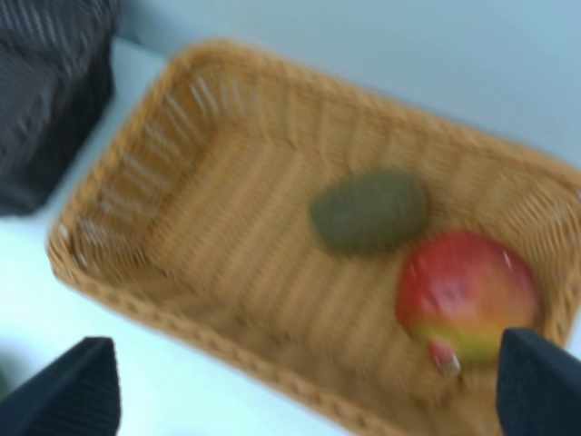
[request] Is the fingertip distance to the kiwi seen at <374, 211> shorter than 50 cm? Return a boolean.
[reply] True
